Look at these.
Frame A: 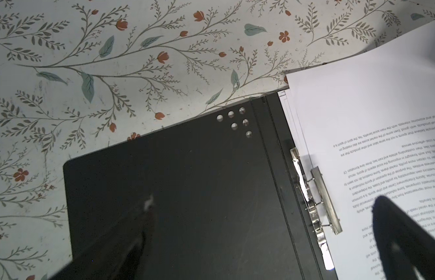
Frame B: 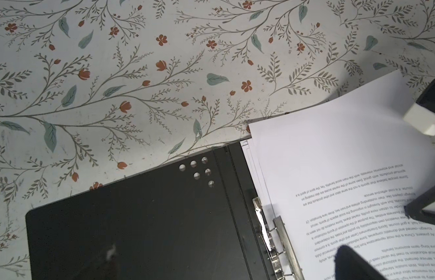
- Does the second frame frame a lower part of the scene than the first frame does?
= no
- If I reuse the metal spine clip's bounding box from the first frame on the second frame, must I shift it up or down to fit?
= down
